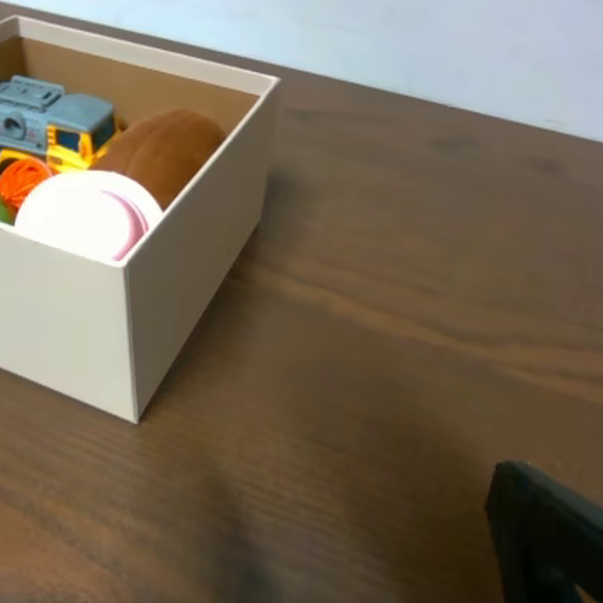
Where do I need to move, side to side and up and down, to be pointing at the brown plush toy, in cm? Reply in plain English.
Shift it 3.4 centimeters to the left and 2.6 centimeters up.

